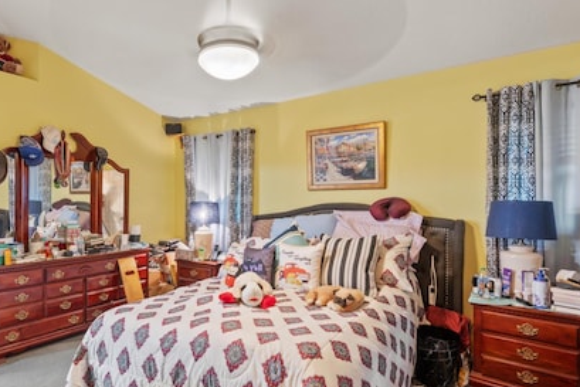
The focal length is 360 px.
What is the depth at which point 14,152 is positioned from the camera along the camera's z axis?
293 cm

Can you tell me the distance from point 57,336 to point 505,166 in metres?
3.95

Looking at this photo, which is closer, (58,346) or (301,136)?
(58,346)

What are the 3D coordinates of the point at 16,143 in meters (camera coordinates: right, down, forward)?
(-2.53, -0.46, 2.98)

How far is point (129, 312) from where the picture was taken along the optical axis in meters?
2.04

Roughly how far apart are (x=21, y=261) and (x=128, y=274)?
3.36 ft

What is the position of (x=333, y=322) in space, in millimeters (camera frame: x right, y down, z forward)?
(215, 698, 2017)

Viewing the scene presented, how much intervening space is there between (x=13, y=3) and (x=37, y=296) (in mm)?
2384

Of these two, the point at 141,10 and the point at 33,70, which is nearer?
the point at 141,10

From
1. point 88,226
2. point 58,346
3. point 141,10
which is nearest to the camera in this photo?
point 141,10

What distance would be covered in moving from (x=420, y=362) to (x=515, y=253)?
1005 mm

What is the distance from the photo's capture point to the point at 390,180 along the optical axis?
3.50 metres

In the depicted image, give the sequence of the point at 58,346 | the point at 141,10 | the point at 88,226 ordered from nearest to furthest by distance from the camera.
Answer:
the point at 141,10, the point at 58,346, the point at 88,226

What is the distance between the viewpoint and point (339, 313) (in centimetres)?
219

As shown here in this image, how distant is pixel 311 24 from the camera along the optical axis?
8.67 ft

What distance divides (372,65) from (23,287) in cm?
351

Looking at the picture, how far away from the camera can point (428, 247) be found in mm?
3230

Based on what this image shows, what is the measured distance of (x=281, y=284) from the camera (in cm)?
277

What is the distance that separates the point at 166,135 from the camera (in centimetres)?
467

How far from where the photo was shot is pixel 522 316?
2.60 metres

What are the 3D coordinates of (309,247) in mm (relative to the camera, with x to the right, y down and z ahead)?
(124, 422, 2885)

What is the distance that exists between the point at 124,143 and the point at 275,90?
1.89m
